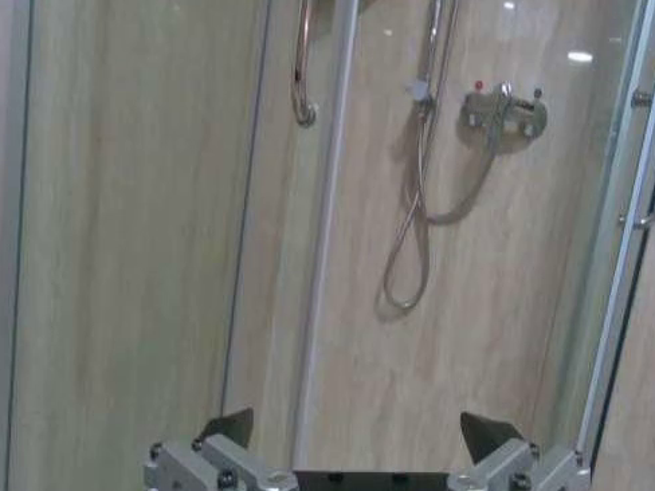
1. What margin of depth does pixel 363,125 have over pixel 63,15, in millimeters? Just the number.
626
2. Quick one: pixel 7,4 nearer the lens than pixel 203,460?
no
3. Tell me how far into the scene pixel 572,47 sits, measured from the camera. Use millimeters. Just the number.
1114
